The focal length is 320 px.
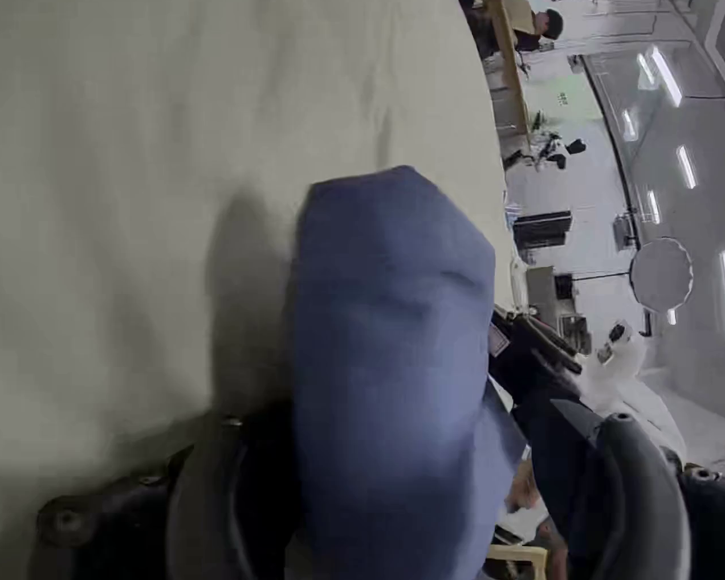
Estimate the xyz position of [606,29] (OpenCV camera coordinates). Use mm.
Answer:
(4546, -5114, 3616)

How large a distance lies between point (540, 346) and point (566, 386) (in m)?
0.04

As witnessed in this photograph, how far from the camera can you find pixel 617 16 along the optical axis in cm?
326.1

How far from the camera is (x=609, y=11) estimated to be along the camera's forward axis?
3.25 metres

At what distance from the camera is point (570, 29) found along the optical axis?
395.2cm

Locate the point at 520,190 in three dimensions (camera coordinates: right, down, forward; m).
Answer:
(2.521, -1.603, 4.633)

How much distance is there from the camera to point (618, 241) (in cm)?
404.9

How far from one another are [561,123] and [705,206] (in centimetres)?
286.3

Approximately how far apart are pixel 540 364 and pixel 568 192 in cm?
548.6

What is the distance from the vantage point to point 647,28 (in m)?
3.12

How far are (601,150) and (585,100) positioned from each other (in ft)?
3.27

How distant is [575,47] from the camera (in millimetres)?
4263

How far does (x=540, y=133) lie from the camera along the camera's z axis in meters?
3.53

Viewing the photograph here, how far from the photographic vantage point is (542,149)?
11.027 feet

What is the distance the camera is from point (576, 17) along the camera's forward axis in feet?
12.08

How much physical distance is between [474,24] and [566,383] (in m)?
2.54

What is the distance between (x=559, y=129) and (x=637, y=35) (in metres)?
3.62

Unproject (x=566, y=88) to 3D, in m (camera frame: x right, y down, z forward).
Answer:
(3.219, -3.303, 3.844)
